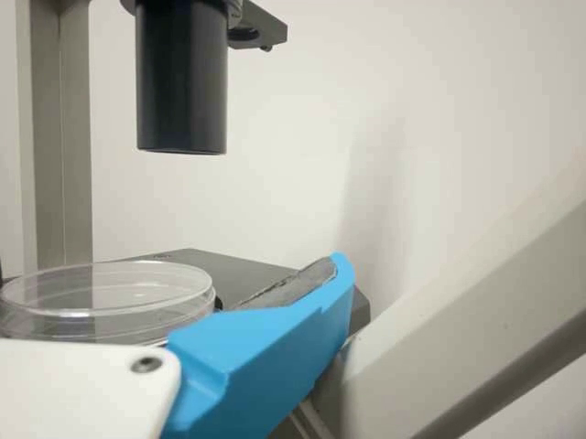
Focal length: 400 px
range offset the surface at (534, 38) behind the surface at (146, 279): 9.8cm
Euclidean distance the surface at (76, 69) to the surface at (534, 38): 30.8cm
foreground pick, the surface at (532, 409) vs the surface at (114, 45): The surface at (532, 409)
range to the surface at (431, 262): 31.3cm
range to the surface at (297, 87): 38.2cm
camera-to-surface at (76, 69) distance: 27.8cm
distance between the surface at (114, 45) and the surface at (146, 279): 46.7cm
